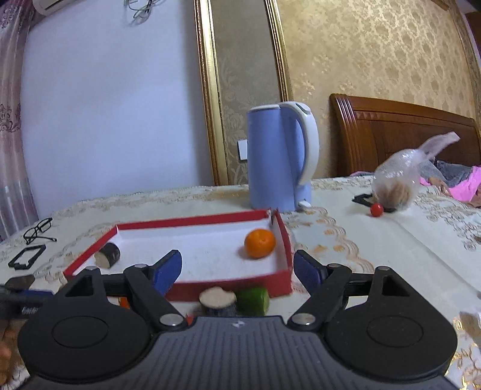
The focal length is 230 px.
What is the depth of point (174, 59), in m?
0.946
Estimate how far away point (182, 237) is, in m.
0.408
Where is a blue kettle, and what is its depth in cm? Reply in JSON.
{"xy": [283, 137], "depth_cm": 44.5}
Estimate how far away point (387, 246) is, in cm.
28.3
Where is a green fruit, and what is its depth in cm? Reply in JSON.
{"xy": [252, 301], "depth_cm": 20.0}
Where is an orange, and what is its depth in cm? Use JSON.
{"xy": [259, 243], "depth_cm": 30.6}
